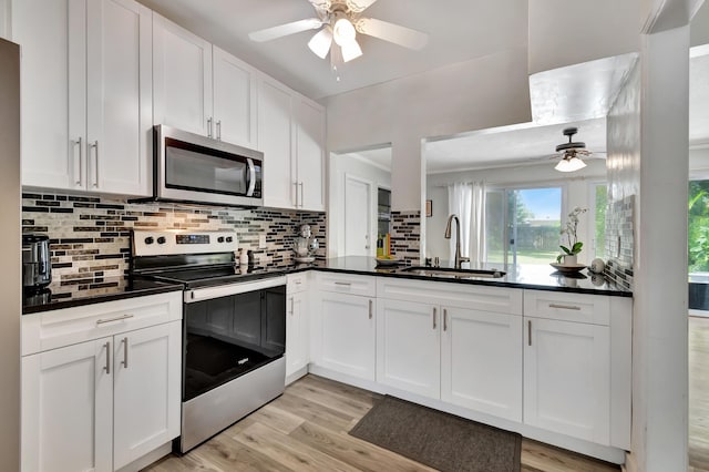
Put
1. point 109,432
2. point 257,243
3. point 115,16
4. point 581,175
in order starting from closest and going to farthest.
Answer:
point 109,432 < point 115,16 < point 257,243 < point 581,175

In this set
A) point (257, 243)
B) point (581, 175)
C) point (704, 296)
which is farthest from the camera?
point (581, 175)

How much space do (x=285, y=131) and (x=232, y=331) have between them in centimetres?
171

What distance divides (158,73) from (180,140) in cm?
39

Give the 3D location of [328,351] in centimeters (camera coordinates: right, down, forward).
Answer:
(-21, 91, 256)

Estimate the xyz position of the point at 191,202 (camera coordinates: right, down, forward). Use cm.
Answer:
(-104, -22, 207)

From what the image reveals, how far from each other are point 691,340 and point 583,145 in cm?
241

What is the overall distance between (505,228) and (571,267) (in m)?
4.08

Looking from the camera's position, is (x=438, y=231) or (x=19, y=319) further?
(x=438, y=231)

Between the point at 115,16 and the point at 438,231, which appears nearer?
the point at 115,16

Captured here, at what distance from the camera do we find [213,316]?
1.86 m

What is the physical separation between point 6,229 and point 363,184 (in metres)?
4.18

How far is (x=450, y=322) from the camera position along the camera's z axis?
2053 mm

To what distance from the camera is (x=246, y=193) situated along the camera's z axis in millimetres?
2367

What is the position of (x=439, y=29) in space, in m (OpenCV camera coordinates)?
(0.58, -1.42, 2.22)

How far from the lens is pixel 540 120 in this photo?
2.17 m

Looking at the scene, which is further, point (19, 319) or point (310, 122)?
point (310, 122)

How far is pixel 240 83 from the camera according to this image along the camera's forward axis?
2.40 m

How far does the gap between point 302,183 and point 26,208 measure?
1.84 meters

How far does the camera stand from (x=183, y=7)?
1979 millimetres

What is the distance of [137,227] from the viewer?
2.06 metres

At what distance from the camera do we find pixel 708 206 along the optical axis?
4309 millimetres

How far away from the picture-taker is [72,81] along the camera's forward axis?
1.57 m
